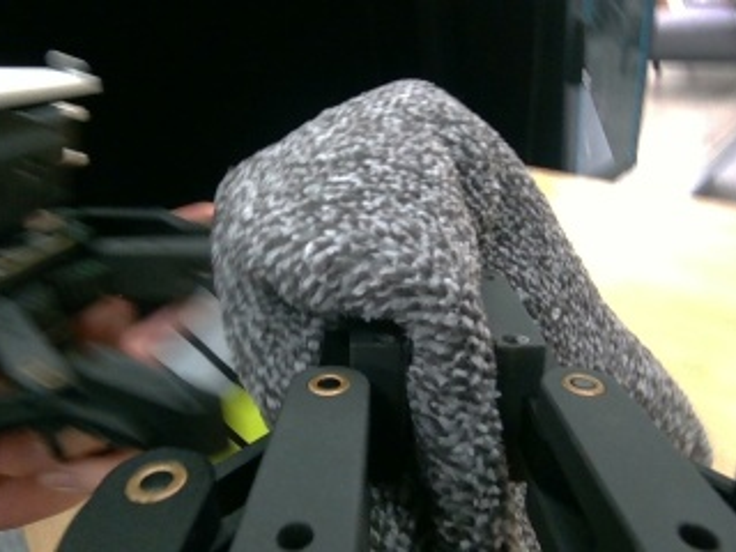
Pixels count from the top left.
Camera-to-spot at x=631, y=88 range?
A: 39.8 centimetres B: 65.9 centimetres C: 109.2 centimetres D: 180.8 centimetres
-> D
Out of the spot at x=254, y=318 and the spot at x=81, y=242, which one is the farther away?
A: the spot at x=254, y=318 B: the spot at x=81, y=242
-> B
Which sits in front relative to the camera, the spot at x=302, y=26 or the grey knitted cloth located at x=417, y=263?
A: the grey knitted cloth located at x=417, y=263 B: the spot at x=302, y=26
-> A
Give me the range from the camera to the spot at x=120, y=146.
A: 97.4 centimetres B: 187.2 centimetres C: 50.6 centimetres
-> A
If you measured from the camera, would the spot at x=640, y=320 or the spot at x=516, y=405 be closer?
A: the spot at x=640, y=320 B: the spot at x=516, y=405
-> B
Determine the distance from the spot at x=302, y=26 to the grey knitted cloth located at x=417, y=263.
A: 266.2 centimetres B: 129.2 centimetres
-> B
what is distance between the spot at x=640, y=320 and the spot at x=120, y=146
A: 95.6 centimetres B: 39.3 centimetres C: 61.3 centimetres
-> A
